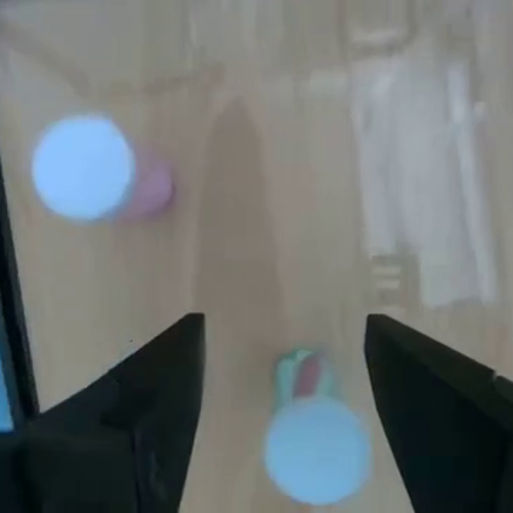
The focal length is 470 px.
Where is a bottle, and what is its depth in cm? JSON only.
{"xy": [317, 436], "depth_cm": 11.7}
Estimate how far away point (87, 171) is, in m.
0.118
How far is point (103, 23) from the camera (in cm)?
17.6
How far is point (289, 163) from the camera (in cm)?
17.4
